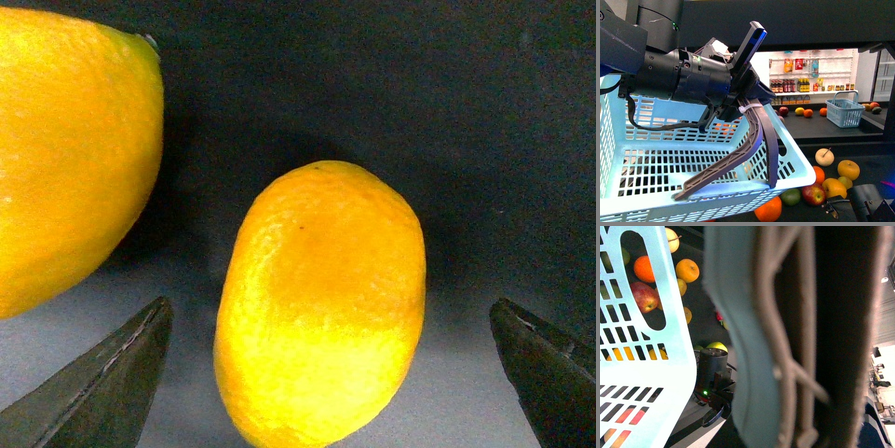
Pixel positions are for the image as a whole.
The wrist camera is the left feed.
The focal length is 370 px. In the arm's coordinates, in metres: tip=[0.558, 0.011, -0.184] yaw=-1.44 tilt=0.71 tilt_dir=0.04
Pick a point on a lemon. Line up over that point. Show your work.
Lemon: pixel (321, 302)
Spot straight below the gripper: (327, 312)
Offset right in the image ≈ -0.005 m
Offset up in the image ≈ 0.003 m
Image right, in the arm's axes = (cos(yaw), sin(yaw)) = (cos(-1.44), sin(-1.44)) = (0.130, -0.991)
Image up, in the arm's axes = (-sin(yaw), cos(yaw)) = (0.991, 0.130)
Move = offset right × image right + offset up × image up = -0.005 × (0.130, -0.991) + 0.003 × (0.991, 0.130) = (0.002, 0.005) m
Goal = tip + move = (0.558, 0.011) + (0.002, 0.005) = (0.560, 0.016) m
Distance to move = √(0.002² + 0.005²) = 0.005 m
Lined up before the move (within 0.02 m)? 0.005 < 0.02, so yes
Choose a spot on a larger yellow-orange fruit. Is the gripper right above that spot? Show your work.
Larger yellow-orange fruit: pixel (65, 159)
Spot straight below the gripper: (327, 312)
Offset right in the image ≈ -0.060 m
Offset up in the image ≈ 0.032 m
Image right, in the arm's axes = (cos(yaw), sin(yaw)) = (cos(-1.44), sin(-1.44)) = (0.130, -0.991)
Image up, in the arm's axes = (-sin(yaw), cos(yaw)) = (0.991, 0.130)
Move = offset right × image right + offset up × image up = -0.060 × (0.130, -0.991) + 0.032 × (0.991, 0.130) = (0.024, 0.064) m
Goal = tip + move = (0.558, 0.011) + (0.024, 0.064) = (0.582, 0.075) m
Distance to move = √(0.024² + 0.064²) = 0.068 m
Lined up (within 0.02 m)? 0.068 ≥ 0.02, so no
